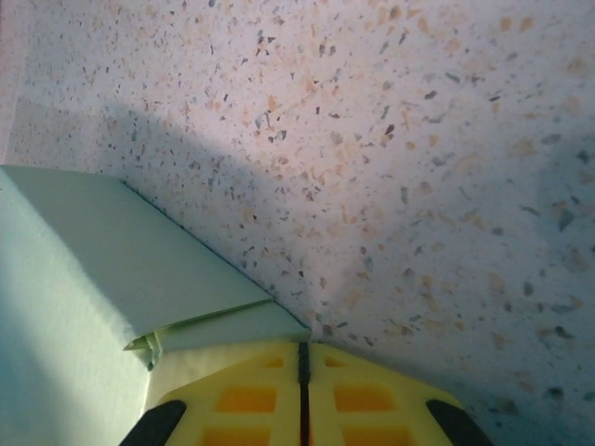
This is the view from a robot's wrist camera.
From this vantage point, how far off is the box seen at (185, 279)? Answer in meters. -> 0.099 m
Relative to pixel (32, 275), how far back does pixel (97, 132) sit? Answer in meters. -> 0.062 m
how far away is pixel (122, 301) from the camera in this shot
Answer in meters. -> 0.083 m
0.092 m — is pixel (520, 273) closer than that to the camera? -> yes
Distance from camera: which is greater, pixel (231, 92) or pixel (152, 378)? -> pixel (231, 92)
From where this photo was taken, how far away is pixel (0, 233)? Answer in meters. -> 0.121 m
